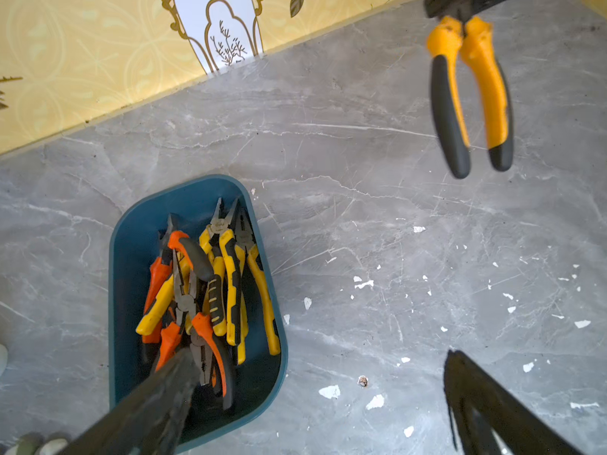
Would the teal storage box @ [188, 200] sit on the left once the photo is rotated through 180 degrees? no
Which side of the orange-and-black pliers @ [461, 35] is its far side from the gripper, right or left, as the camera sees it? right
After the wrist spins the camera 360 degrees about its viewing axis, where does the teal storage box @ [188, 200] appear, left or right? left
